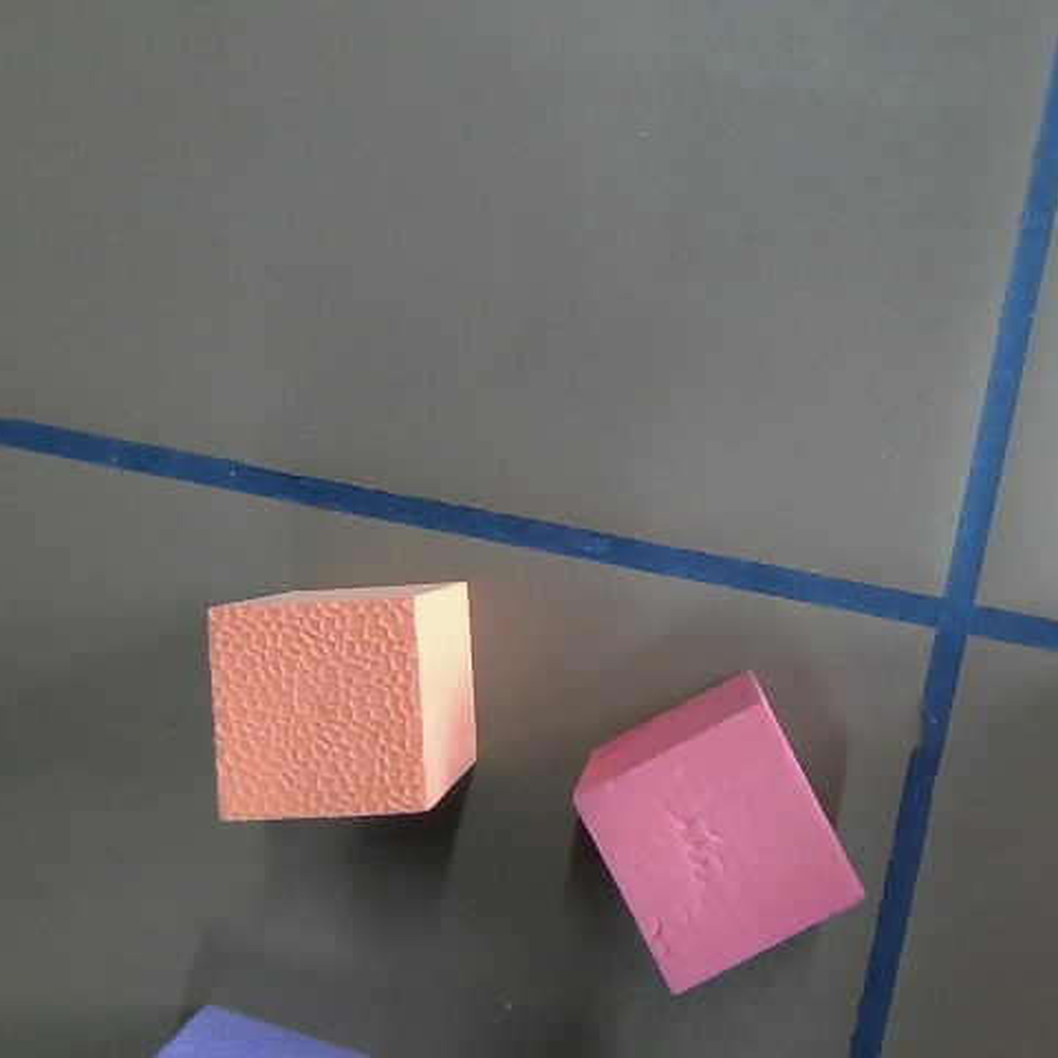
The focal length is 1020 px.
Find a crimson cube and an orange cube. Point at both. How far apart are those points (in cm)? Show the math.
Crimson cube: at (717, 834), depth ~ 28.0 cm
Orange cube: at (342, 699), depth ~ 28.2 cm
Difference across the image ~ 11.0 cm
Depth difference = 28.2 - 28.0 = 0.2 cm
Distance = sqrt(difference across the image**2 + depth difference**2) = sqrt(11.0**2 + 0.2**2) = 11.0 cm
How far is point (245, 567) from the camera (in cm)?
34.5
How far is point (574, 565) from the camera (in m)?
0.34
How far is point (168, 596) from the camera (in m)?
0.35
